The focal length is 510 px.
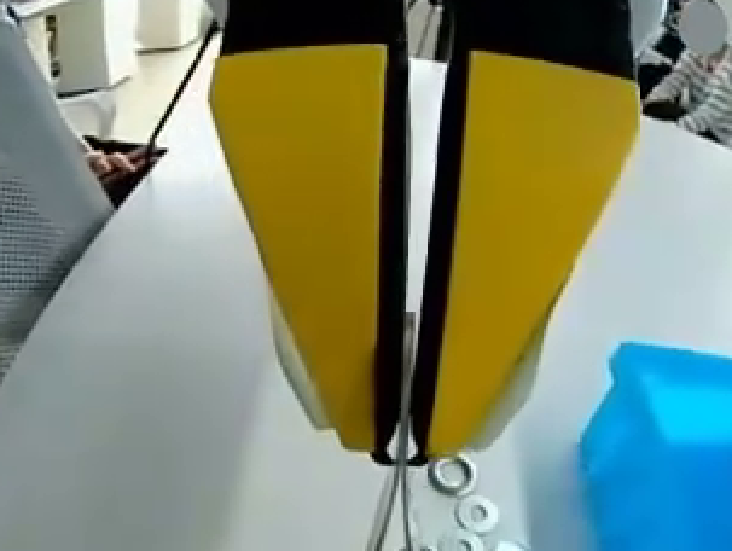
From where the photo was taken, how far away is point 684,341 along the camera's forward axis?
10.34 inches

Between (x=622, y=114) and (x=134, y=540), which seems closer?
(x=622, y=114)

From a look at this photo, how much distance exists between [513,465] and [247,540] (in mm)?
106

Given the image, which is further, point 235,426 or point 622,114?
point 235,426

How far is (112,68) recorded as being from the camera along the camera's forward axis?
9.527 ft

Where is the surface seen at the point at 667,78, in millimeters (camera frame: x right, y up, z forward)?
(1291, 947, 1870)

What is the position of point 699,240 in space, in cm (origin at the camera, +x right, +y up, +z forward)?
(28.6, 4.4, 37.8)

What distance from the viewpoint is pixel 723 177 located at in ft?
1.821

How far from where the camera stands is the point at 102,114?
96.0 cm

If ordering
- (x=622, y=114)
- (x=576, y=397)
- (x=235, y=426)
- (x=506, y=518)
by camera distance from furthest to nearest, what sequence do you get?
(x=576, y=397) → (x=235, y=426) → (x=506, y=518) → (x=622, y=114)

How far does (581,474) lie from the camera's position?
0.183m

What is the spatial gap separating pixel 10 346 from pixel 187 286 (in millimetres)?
110

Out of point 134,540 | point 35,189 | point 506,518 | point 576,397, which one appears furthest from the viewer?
point 35,189

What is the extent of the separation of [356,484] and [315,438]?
1.00 inches

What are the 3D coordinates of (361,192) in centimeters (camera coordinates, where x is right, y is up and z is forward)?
(-0.1, 0.9, 5.3)

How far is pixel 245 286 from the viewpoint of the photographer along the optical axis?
0.257m

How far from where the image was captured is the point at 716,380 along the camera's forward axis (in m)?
0.174

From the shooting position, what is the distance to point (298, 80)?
0.054 m

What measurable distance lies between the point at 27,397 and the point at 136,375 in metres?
0.054

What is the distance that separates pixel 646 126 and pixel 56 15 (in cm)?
345.8

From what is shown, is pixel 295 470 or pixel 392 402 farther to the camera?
pixel 295 470

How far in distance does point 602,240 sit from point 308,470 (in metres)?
0.272

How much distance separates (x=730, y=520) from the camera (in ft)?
0.537
